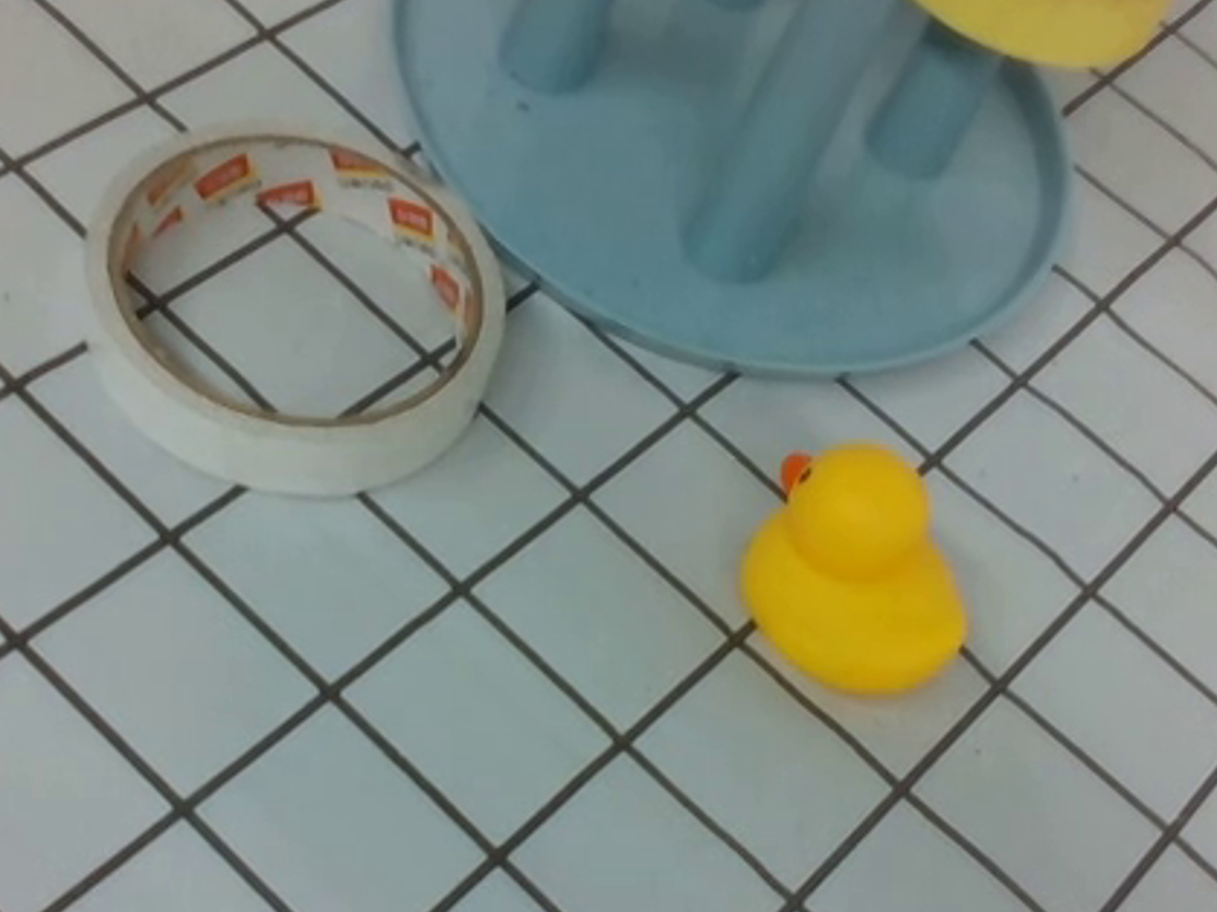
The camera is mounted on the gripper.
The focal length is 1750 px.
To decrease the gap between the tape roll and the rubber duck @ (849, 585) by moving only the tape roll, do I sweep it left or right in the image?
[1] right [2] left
[1]
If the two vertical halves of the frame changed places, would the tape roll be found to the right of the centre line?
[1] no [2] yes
[2]
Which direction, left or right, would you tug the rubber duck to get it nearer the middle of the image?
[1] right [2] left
[2]
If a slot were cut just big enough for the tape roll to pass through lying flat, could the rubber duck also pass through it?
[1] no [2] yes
[2]
